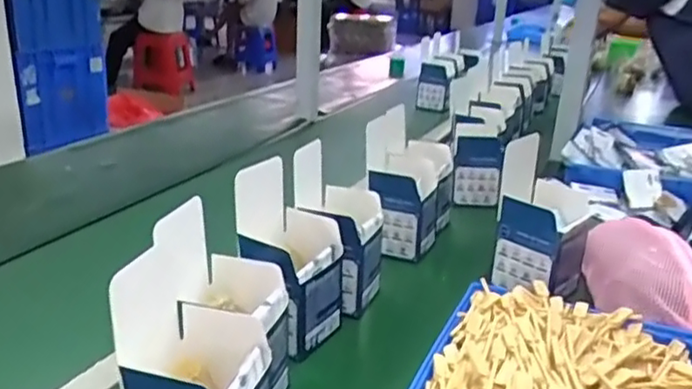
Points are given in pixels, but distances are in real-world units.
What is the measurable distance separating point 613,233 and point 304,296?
41.7 cm

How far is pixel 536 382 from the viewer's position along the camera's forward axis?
527 mm

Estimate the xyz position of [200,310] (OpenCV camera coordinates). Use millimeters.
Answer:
(-114, 92, 501)

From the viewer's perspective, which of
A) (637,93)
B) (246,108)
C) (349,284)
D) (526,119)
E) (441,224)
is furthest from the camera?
(637,93)

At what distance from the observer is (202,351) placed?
51.2cm

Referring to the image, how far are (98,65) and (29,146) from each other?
45.2 centimetres

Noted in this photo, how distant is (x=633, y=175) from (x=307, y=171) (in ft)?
1.923

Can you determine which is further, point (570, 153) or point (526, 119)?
point (526, 119)

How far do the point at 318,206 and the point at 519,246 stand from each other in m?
0.241

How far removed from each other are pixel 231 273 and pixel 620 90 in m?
1.834

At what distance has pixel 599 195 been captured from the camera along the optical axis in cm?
105.2

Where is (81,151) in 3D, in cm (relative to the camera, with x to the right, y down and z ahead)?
(-48.1, -7.8, 115.6)

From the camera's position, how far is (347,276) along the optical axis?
0.700 meters

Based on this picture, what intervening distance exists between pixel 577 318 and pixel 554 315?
22 mm

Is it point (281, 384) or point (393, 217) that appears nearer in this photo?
point (281, 384)

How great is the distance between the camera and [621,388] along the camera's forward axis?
533mm

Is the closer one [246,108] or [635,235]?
[635,235]

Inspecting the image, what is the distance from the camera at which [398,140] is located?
3.053ft

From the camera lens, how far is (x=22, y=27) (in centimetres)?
215.8

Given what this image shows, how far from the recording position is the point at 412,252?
2.841ft

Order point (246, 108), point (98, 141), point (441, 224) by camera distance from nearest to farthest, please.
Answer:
1. point (441, 224)
2. point (98, 141)
3. point (246, 108)

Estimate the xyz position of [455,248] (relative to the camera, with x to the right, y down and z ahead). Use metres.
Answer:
(0.172, 0.084, 0.997)

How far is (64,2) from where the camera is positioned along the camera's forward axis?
226.0 cm
